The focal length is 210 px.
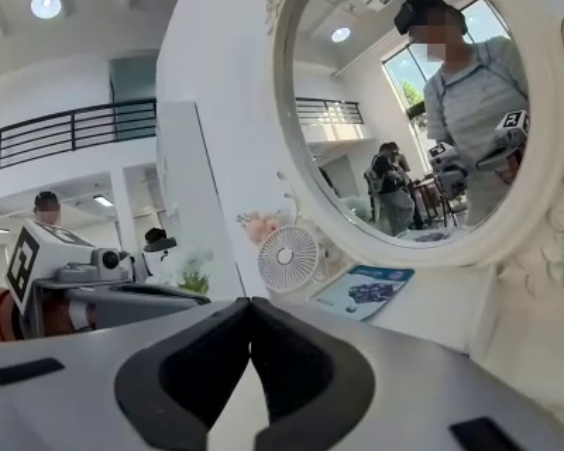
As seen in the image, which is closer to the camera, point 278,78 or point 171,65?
point 278,78

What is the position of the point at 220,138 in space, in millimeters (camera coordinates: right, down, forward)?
(-307, -438, 987)

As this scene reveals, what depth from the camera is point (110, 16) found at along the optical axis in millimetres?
2314

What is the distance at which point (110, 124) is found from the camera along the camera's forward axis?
2806mm

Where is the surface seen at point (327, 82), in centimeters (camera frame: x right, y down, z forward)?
(11.3, -31.9, 41.7)

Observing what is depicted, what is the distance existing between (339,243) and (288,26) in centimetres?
52.4

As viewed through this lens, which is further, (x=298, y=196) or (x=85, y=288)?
(x=298, y=196)

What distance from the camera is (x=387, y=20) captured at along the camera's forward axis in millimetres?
259

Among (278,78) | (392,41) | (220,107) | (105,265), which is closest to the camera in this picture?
(105,265)

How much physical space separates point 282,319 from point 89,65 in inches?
217.52

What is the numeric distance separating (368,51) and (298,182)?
12.64 inches

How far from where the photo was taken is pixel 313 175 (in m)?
0.507

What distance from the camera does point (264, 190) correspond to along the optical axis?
30.06 inches

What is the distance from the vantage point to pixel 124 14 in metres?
2.456

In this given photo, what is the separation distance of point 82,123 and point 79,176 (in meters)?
1.106

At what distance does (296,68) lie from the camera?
458 millimetres

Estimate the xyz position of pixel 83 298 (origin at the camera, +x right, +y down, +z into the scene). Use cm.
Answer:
(-12.9, 5.4, 10.6)

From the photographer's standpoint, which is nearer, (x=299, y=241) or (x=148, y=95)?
(x=299, y=241)

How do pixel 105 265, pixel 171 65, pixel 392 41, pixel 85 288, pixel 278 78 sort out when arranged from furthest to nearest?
1. pixel 171 65
2. pixel 278 78
3. pixel 392 41
4. pixel 105 265
5. pixel 85 288

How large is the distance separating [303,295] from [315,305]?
0.114 meters

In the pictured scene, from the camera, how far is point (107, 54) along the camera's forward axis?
98.58 inches

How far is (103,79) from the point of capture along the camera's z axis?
8.823 feet

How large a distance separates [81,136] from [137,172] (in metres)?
1.341
